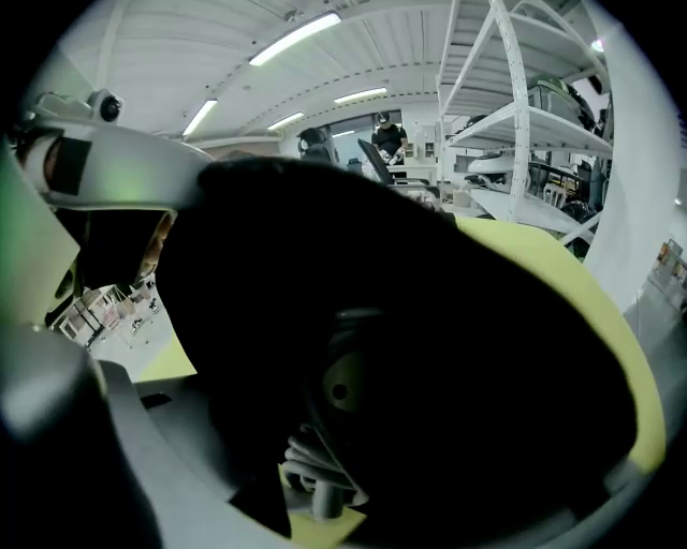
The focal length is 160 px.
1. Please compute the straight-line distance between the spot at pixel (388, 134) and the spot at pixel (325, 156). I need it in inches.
67.1 inches
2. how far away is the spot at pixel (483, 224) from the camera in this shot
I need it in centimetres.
27.8 centimetres
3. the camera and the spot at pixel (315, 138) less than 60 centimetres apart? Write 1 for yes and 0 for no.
0
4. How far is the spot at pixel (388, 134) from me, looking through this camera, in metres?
1.924 metres
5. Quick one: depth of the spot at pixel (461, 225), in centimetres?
28.7 centimetres
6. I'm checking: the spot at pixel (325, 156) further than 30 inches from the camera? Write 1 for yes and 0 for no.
1
